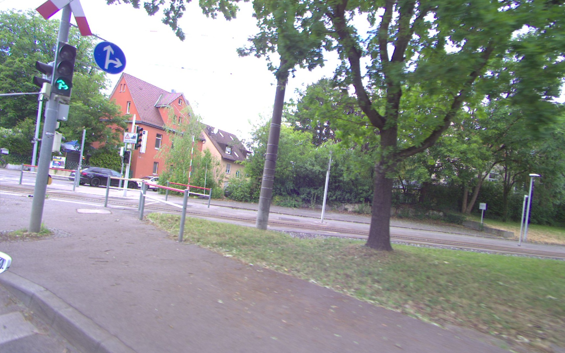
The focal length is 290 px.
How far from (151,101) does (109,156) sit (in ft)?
31.9

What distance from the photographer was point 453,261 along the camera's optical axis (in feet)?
21.3

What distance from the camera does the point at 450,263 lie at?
621cm

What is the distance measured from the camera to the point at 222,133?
54923 mm

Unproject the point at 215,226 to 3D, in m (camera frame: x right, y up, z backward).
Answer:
(-1.80, -1.06, -7.66)

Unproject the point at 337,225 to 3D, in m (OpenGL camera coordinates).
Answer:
(2.45, -1.82, -13.25)

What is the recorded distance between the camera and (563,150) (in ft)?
57.5

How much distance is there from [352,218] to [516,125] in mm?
15952

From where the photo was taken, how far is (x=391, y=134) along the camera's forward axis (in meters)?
6.57

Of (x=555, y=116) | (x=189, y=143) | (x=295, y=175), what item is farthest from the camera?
(x=295, y=175)

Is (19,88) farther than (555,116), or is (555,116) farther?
(19,88)

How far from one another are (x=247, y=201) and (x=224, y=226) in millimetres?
14099

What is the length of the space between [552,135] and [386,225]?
3987 mm

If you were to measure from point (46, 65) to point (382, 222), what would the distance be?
7.26 metres

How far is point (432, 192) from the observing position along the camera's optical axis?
78.8ft

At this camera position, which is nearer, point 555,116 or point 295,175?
point 555,116

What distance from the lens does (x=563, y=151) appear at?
1748 centimetres

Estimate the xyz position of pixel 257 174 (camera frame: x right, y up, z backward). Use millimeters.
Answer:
(-2029, 707, -22275)

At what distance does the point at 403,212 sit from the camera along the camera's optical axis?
77.2 feet

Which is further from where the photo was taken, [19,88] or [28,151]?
[19,88]

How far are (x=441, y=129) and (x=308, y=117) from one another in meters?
2.94

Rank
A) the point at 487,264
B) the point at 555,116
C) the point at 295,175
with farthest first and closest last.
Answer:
the point at 295,175
the point at 487,264
the point at 555,116

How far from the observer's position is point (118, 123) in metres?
30.1
